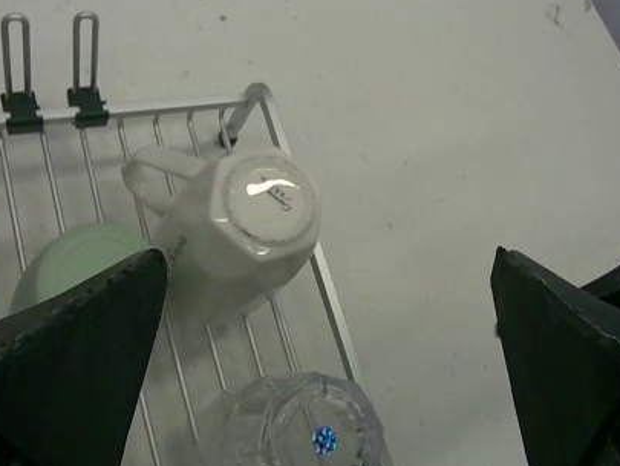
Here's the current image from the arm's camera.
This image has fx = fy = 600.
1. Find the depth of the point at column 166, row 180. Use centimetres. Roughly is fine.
That's 35 centimetres.
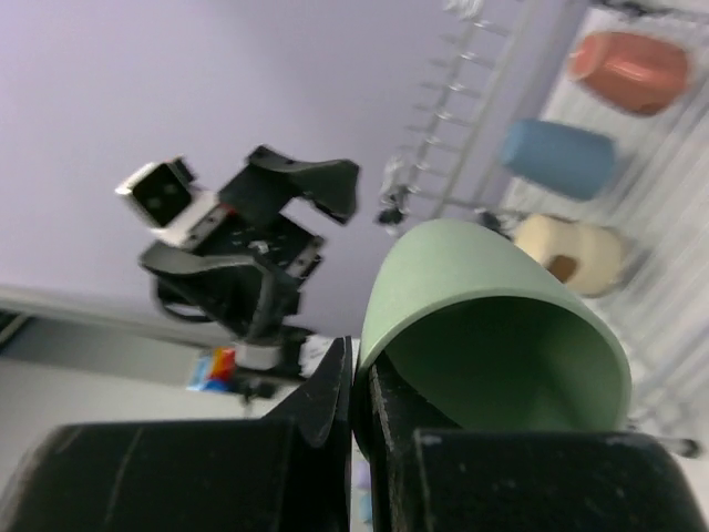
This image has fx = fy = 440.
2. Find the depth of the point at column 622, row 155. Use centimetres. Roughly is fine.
That's 51 centimetres.
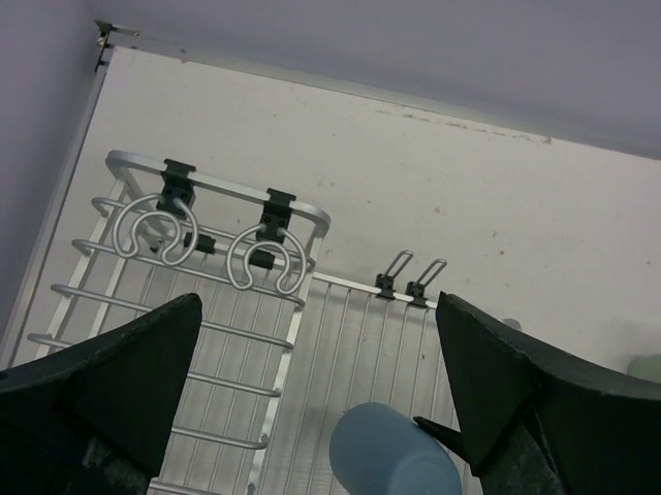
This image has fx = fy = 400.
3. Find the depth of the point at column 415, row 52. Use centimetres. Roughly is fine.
That's 54 centimetres.
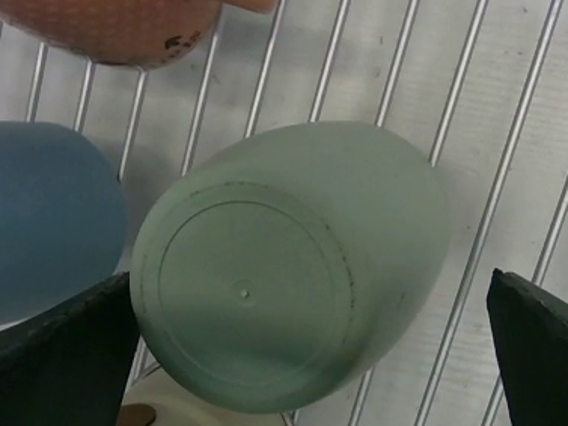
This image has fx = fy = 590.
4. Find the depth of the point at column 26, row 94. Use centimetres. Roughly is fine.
That's 31 centimetres.
